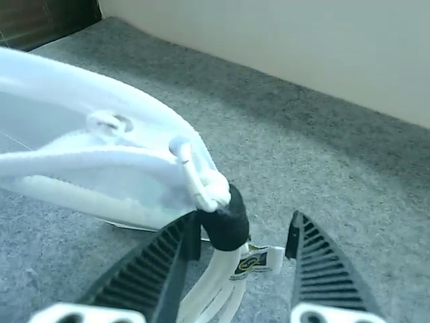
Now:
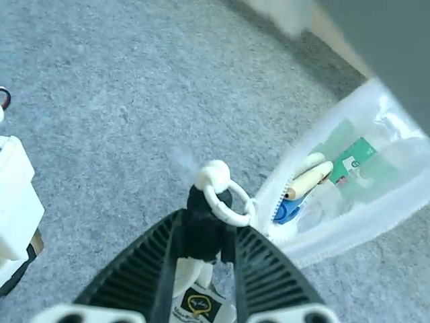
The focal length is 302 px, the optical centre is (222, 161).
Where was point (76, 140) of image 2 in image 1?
out of view
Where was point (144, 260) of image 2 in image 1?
on the gripper
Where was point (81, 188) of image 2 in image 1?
out of view
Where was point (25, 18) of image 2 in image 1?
out of view
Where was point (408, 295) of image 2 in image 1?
out of view
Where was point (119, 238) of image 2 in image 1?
out of view
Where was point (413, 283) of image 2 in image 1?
out of view
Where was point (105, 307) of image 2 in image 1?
on the gripper
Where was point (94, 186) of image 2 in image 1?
out of view
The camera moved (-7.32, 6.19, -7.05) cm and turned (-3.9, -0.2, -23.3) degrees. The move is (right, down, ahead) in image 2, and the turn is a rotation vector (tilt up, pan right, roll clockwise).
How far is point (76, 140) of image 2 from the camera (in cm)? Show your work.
Same point in image 1: out of view, so can't triangulate
Depth ≈ 29.8 cm
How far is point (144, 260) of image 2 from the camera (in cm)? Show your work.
Same point in image 1: it moves with the camera, so can't triangulate
Depth ≈ 9.2 cm
